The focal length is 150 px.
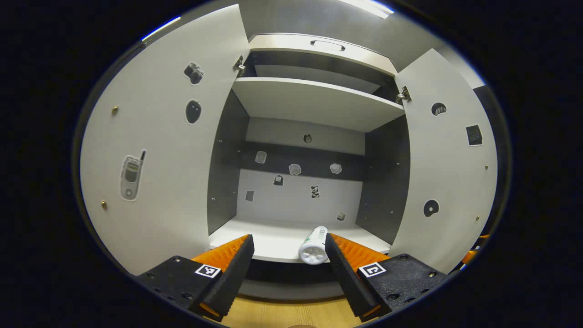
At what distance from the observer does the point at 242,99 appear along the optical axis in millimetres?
397

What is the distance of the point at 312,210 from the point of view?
541 mm

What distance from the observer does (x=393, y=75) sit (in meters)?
0.30

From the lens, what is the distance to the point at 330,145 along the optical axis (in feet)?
1.88

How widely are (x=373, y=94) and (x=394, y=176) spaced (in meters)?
0.38

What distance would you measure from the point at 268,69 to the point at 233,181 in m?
0.48

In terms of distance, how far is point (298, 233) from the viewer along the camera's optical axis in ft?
1.37

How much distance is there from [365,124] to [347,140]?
0.397 ft

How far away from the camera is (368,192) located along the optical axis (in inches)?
19.08

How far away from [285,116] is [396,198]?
496 mm

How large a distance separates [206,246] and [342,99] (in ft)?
1.75

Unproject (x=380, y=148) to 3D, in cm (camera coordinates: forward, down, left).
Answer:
(44.1, -6.9, -31.8)

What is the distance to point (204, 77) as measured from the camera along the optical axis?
17.2cm

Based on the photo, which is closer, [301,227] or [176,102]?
[176,102]

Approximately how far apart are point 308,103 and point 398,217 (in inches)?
17.73

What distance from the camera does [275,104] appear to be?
1.404 ft

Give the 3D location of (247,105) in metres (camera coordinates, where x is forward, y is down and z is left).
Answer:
(0.442, -0.236, 0.148)

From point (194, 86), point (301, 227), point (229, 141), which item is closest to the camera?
point (194, 86)

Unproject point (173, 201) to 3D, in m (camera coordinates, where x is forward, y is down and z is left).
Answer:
(0.157, 0.059, 0.172)

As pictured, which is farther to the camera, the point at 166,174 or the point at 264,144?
the point at 264,144

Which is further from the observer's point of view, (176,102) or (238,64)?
(238,64)

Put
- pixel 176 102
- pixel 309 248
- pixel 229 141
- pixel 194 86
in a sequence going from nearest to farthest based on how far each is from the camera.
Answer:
pixel 176 102
pixel 194 86
pixel 309 248
pixel 229 141

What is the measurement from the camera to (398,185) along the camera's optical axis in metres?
0.32
